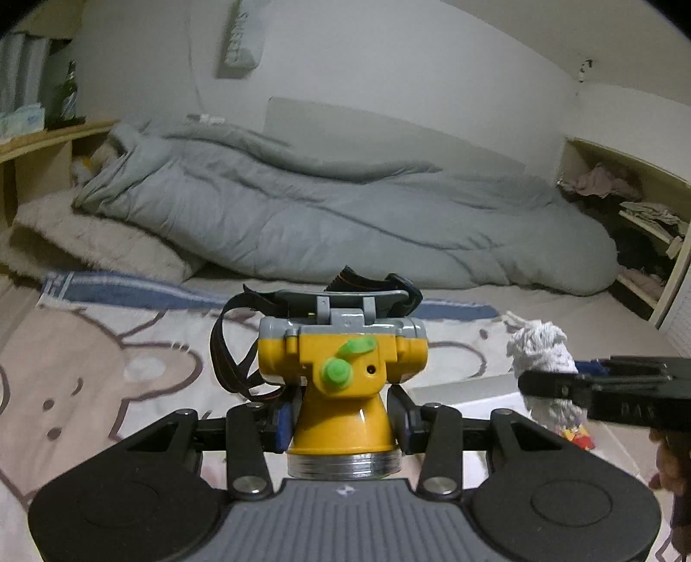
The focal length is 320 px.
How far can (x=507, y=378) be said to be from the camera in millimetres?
473

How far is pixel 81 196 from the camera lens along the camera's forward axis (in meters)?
0.42

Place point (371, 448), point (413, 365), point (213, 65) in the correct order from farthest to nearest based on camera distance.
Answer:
point (213, 65) > point (413, 365) > point (371, 448)

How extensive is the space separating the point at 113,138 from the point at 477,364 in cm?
87.1

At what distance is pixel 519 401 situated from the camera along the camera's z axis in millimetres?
476

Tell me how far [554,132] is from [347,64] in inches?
42.07

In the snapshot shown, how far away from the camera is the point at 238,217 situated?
0.62m

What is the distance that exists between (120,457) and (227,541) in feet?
0.13

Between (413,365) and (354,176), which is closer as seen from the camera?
(413,365)

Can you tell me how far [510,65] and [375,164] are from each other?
86.5 centimetres

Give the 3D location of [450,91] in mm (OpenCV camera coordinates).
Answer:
(420, -903, 1017)

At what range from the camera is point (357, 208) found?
29.98 inches

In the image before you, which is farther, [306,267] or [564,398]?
[306,267]

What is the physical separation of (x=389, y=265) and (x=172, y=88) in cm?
99.1

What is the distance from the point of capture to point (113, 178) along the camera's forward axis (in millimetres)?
439

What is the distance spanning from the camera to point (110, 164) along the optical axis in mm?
449

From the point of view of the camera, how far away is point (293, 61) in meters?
0.86

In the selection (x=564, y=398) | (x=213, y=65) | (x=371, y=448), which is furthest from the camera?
(x=213, y=65)

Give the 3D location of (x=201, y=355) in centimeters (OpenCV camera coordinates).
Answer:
(-21.3, 5.8, 43.9)

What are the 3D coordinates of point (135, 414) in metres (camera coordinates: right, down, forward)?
(-0.266, 0.124, 0.331)

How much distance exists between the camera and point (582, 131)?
1.07 meters

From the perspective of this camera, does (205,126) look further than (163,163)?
Yes

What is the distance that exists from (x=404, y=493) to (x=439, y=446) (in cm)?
2.2
